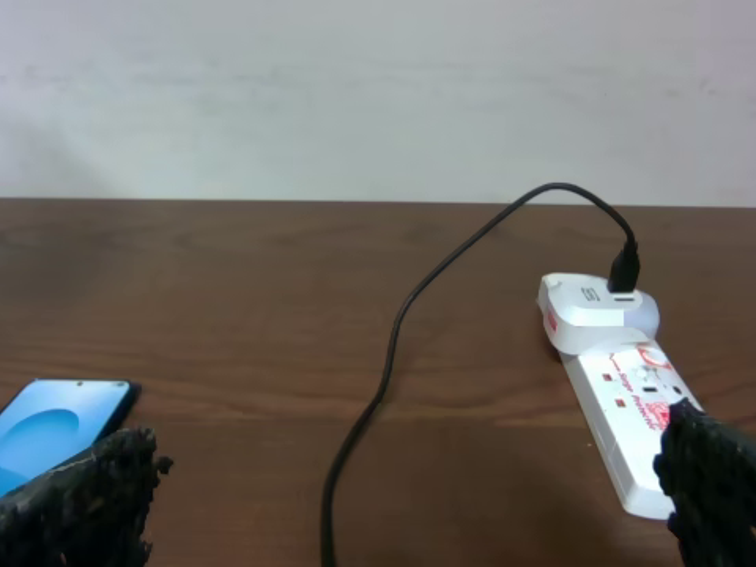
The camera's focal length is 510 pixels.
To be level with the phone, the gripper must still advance 17.9 centimetres.
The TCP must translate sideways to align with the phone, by 20.3 centimetres left.
